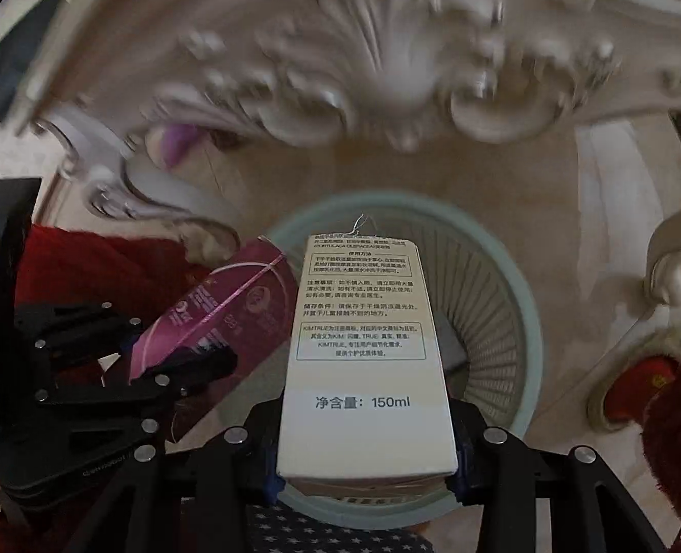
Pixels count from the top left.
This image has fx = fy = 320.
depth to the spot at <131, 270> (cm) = 33.1
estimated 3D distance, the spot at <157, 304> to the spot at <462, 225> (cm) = 36.8
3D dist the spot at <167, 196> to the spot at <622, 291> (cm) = 66.2
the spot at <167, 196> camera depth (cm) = 36.4
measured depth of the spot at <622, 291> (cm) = 32.5
